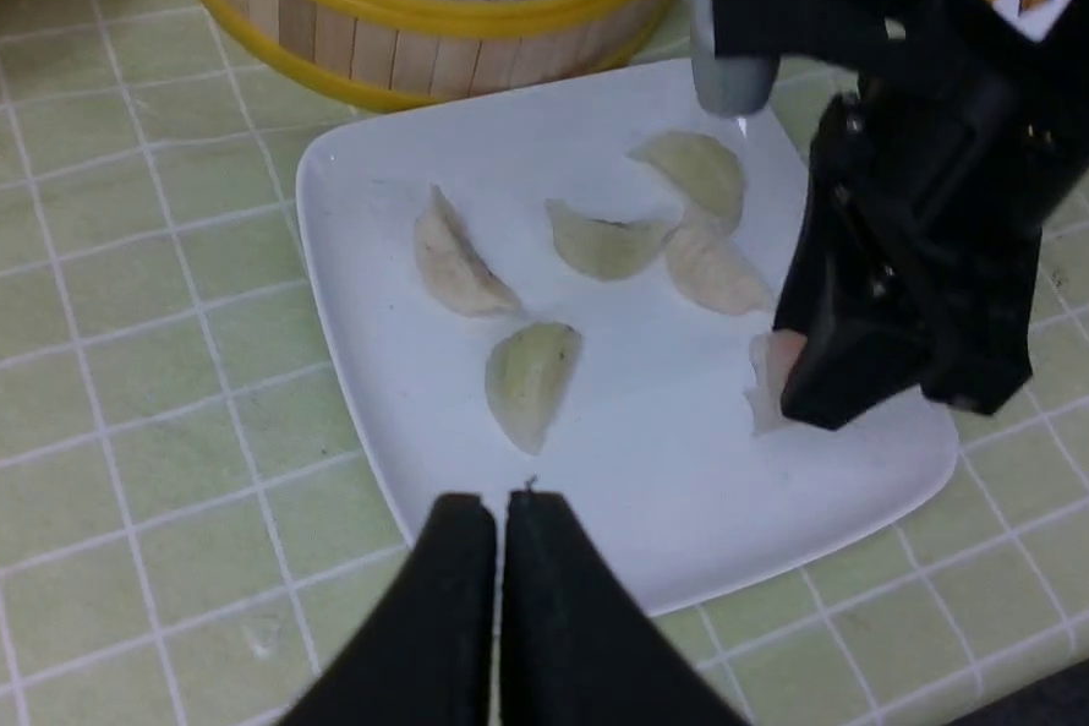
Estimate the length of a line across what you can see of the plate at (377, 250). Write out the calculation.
True span ≈ 23.3 cm
Edges: (537, 87), (713, 596)
Span in the image = sqrt((713 - 537)^2 + (596 - 87)^2) = 539 px
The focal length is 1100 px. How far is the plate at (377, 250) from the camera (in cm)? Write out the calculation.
Distance from the camera = focal length * true span / span in the image = 1100 * 23.3 / 539 = 47.6 cm
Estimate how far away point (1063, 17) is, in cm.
27.8
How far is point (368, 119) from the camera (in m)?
0.51
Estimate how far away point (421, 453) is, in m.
0.43
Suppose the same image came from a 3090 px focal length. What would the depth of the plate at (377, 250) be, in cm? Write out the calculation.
Distance from the camera = focal length * true span / span in the image = 3090 * 23.3 / 539 = 133.6 cm
